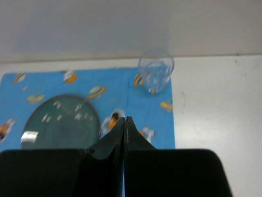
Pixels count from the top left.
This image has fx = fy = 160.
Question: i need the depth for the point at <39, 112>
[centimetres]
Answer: About 46.0 cm.

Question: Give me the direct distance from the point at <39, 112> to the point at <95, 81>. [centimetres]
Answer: About 18.0 cm.

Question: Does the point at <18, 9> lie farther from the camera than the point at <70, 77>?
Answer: No.

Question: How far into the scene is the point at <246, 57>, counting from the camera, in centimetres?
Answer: About 44.5 cm.

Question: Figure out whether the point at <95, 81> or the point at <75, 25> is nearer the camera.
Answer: The point at <75, 25>.

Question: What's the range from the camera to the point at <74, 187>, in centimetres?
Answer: About 3.0 cm.

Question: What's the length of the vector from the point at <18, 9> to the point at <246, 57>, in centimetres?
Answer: About 58.2 cm.

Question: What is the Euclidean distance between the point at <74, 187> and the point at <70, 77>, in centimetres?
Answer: About 50.7 cm.

